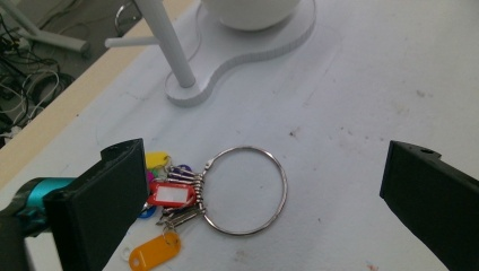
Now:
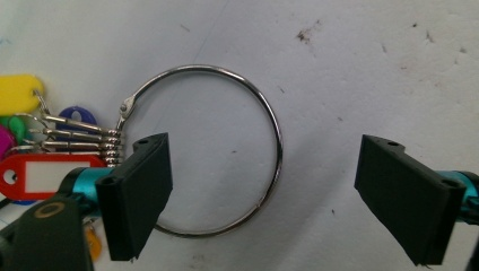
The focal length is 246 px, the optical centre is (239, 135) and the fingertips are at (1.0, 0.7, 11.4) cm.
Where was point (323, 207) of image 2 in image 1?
[313, 217]
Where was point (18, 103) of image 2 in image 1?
[157, 162]
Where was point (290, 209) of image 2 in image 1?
[294, 219]
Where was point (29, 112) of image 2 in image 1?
[162, 165]
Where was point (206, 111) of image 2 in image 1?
[247, 167]
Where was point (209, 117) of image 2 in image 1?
[249, 170]
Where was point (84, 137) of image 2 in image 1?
[186, 176]
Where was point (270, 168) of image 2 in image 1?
[281, 195]
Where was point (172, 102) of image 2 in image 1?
[231, 163]
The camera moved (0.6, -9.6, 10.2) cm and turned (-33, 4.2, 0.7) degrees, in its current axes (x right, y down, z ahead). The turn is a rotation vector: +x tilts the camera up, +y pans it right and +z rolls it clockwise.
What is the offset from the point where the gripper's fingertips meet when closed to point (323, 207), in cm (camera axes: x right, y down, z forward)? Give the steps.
In image 1: (313, 217)
Lens distortion: small
Without the rotation = (313, 217) rotated by (33, -4.2, -0.7) degrees = (292, 70)
Shift in y = 70 - 207 = -137 px
Pixels from centre = 70 - 135 = -65 px
Depth = (focal length * move down - pixels from centre * move ahead) / shift = (246 * (-9.6) - (-65) * 10.2) / (-137) = (-2361.6 - (-663)) / (-137) = -1698.6 / (-137) = 12.4 cm
Right of the camera = (x - centre x) * depth / focal length = (323 - 239) * 12.4 / 246 = 4.2 cm
Down from the camera = (y - centre y) * depth / focal length = (207 - 135) * 12.4 / 246 = 3.6 cm
From the fingertips = (right, down, depth) - fingertips = (4.2, 3.6, 12.4) - (1.0, 0.7, 11.4) = (3.2, 2.9, 1.0) cm
Between the fingers? no
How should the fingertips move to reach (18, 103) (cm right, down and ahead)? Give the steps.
In image 1: (157, 162)
Lens distortion: small
Without the rotation = (157, 162) rotated by (33, -4.2, -0.7) degrees = (125, 11)
Shift in x = 125 - 18 = 107 px
Pixels from centre = 125 - 239 = -114 px
Depth = (focal length * move right - pixels from centre * move ahead) / shift = (246 * 0.6 - (-114) * 10.2) / 107 = (147.6 - (-1162.8)) / 107 = 1310.4 / 107 = 12.2 cm
Right of the camera = (x - centre x) * depth / focal length = (18 - 239) * 12.2 / 246 = -11.0 cm
Down from the camera = (y - centre y) * depth / focal length = (103 - 135) * 12.2 / 246 = -1.6 cm
From the fingertips = (right, down, depth) - fingertips = (-11.0, -1.6, 12.2) - (1.0, 0.7, 11.4) = (-12.0, -2.3, 0.8) cm
Between the fingers? no
